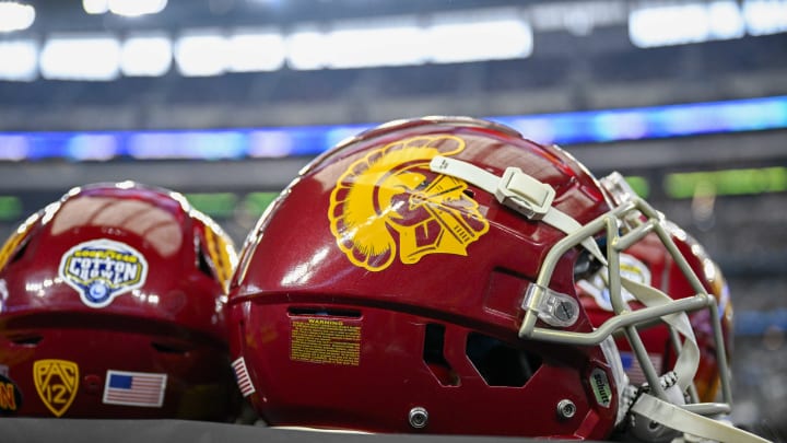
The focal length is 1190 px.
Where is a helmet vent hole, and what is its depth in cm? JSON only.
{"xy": [501, 361], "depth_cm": 85.7}
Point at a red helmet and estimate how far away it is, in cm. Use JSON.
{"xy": [442, 292], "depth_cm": 80.5}
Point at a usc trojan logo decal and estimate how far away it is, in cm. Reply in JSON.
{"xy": [403, 206], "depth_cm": 82.9}
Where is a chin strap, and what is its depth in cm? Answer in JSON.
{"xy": [517, 195], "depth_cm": 82.4}
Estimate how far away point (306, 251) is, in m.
0.834
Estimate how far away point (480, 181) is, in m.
0.834
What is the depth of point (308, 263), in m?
0.829
